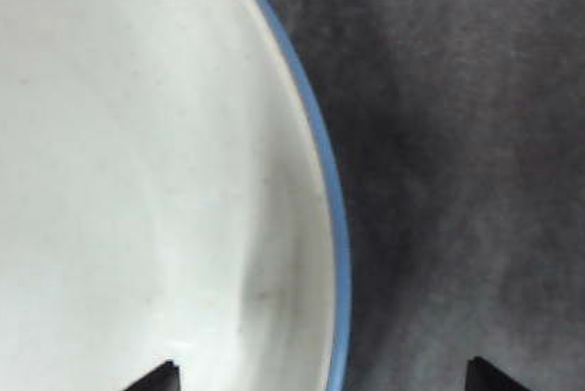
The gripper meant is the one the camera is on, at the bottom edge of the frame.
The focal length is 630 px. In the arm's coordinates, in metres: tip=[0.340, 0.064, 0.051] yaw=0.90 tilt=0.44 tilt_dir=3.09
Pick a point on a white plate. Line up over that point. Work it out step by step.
White plate: pixel (102, 192)
Where the gripper would land: (325, 380)
Offset right in the picture ~ -0.060 m
Offset up in the picture ~ 0.037 m
Picture right, in the arm's axes = (cos(yaw), sin(yaw)) = (cos(0.90), sin(0.90)) = (0.622, 0.783)
Picture up, in the arm's axes = (-sin(yaw), cos(yaw)) = (-0.783, 0.622)
Move = offset right * picture right + offset up * picture up = -0.060 * (0.622, 0.783) + 0.037 * (-0.783, 0.622) = (-0.066, -0.024) m
Goal = tip + move = (0.340, 0.064) + (-0.066, -0.024) = (0.274, 0.040) m
Length of the move = sqrt((-0.066)**2 + (-0.024)**2) = 0.070 m
Lined up before the move (within 0.02 m)? 0.070 >= 0.02, so no
